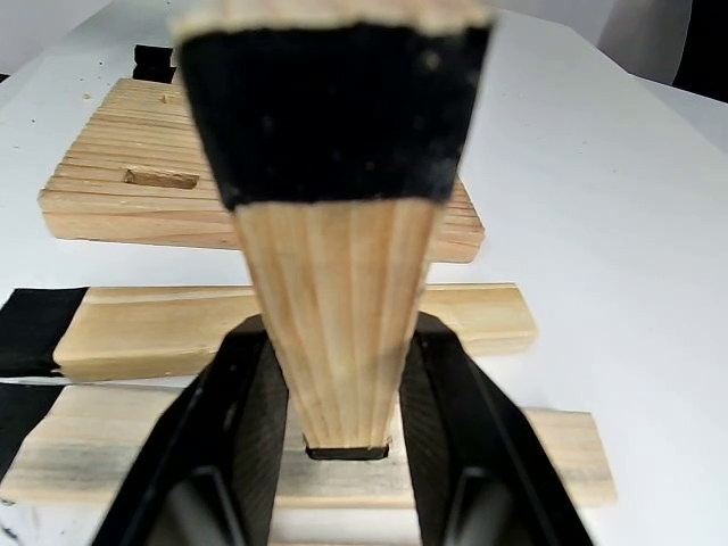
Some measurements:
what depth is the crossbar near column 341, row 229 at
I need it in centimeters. 5.0 cm
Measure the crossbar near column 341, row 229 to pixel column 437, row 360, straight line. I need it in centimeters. 3.2 cm
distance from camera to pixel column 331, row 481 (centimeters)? 10.6 cm
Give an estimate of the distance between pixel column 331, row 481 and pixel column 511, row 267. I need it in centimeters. 17.7 cm
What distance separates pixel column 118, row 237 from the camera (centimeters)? 17.8 cm
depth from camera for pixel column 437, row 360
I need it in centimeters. 6.6 cm
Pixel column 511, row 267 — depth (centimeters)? 22.4 cm
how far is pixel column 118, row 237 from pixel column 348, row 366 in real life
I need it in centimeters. 16.8 cm
